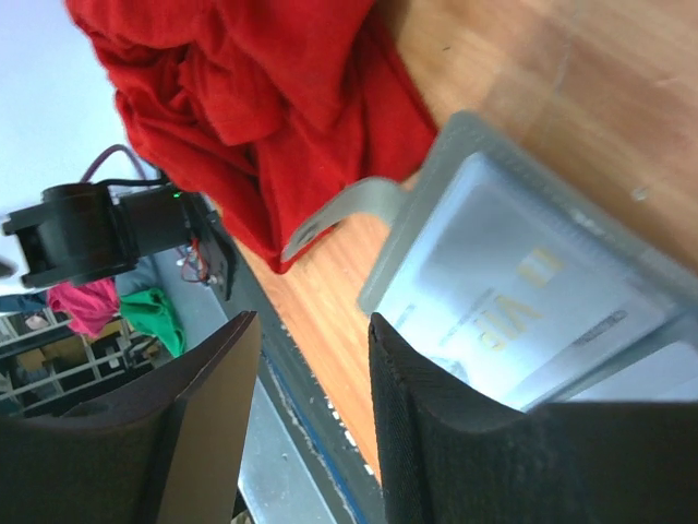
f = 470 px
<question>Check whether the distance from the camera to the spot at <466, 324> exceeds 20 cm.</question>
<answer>no</answer>
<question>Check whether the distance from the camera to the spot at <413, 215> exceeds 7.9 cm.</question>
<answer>yes</answer>
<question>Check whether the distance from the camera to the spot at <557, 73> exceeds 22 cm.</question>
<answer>no</answer>
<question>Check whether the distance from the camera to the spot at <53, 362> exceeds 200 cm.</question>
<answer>yes</answer>
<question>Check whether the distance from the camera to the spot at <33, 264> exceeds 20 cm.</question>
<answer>yes</answer>
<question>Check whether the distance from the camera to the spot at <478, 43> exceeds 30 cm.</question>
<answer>no</answer>
